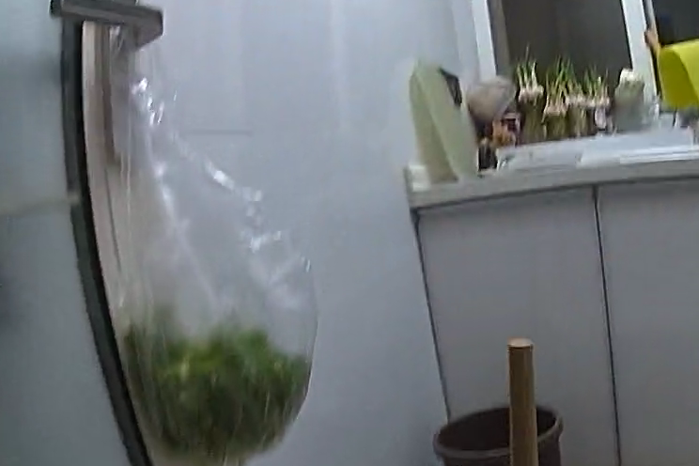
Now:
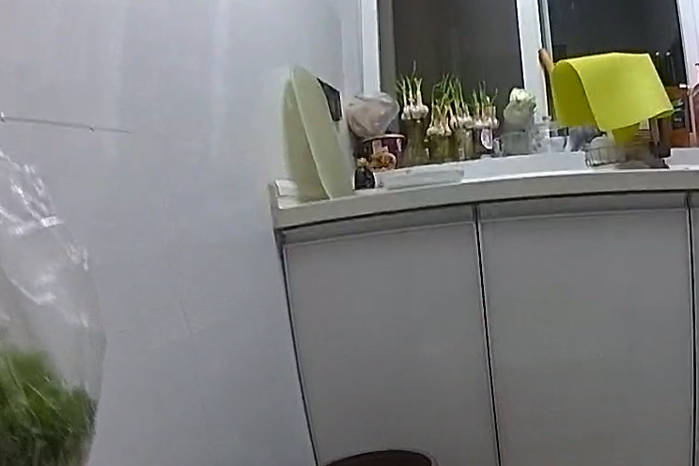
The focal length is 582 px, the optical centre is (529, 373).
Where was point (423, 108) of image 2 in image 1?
[538, 89]
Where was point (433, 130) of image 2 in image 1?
[549, 110]
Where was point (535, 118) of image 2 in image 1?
[645, 97]
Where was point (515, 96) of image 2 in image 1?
[624, 77]
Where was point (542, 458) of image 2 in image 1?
[654, 416]
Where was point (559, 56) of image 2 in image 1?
[664, 37]
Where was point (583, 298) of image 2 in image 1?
[692, 270]
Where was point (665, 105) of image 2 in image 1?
out of view
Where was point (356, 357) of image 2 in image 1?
[486, 322]
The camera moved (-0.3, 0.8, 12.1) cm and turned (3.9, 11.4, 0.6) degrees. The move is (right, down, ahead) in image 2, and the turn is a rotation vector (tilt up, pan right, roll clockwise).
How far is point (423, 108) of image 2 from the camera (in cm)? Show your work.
Same point in image 1: (538, 89)
Lens distortion: too large to triangulate
Estimated depth ≈ 151.5 cm
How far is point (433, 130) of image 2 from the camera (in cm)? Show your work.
Same point in image 1: (549, 110)
Lens distortion: too large to triangulate
Estimated depth ≈ 152.5 cm
